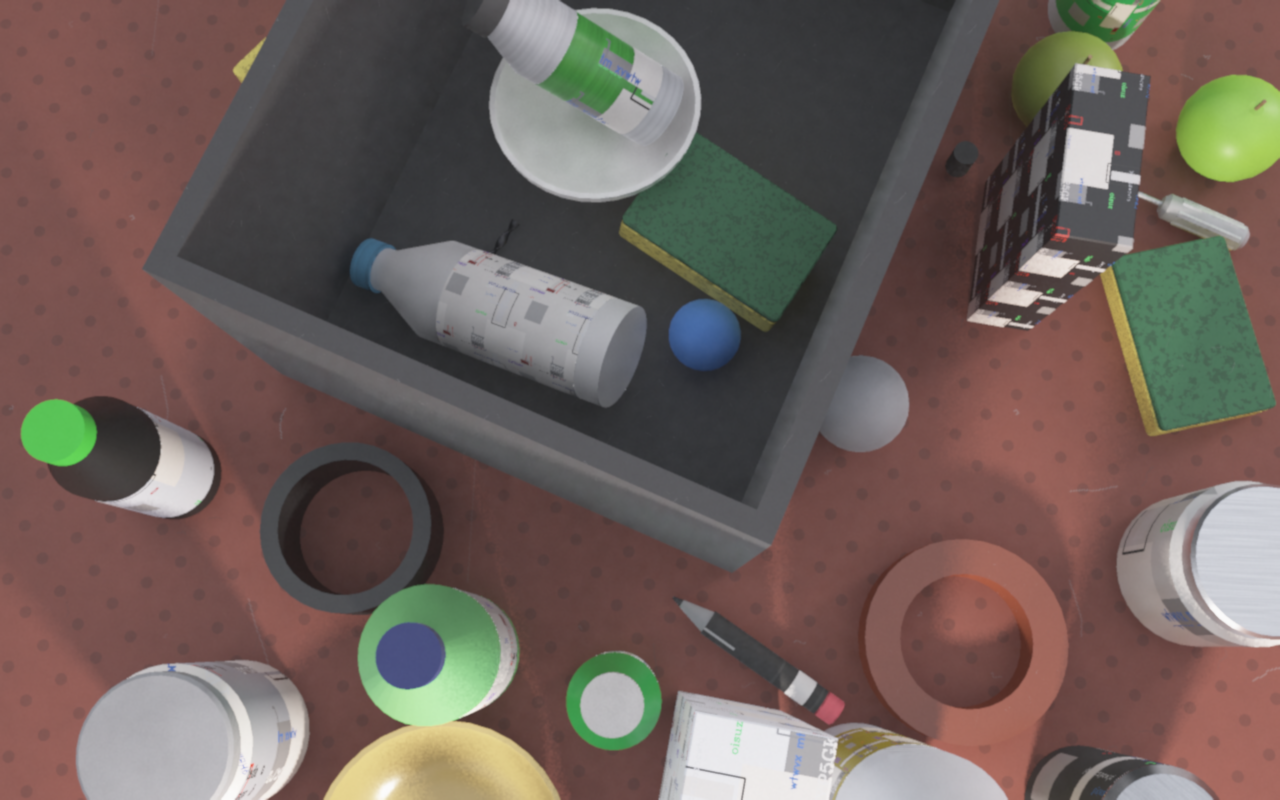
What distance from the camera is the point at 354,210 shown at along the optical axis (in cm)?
73.3

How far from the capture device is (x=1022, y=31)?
2.650ft

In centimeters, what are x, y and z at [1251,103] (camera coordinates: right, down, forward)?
(36.2, -17.5, 73.6)

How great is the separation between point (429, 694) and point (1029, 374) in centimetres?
41.3

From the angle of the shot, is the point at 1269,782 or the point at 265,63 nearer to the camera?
the point at 265,63

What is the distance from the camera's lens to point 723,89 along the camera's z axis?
0.796 m

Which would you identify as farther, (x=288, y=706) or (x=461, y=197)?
(x=461, y=197)

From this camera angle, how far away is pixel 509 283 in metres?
0.695

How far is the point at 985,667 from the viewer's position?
0.731 m

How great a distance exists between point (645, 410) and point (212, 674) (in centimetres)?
28.7

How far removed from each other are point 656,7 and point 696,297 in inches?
7.72

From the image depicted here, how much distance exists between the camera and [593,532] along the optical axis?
2.445 ft

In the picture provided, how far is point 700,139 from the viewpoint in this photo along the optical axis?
0.726 metres

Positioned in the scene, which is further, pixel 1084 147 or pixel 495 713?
pixel 495 713

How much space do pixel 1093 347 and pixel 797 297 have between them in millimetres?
185

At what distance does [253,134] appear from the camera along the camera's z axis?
57.0cm

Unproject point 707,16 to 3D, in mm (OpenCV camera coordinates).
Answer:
(44, -248, 806)

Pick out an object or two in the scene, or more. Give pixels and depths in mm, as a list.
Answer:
- screwdriver [1199,220]: 767 mm
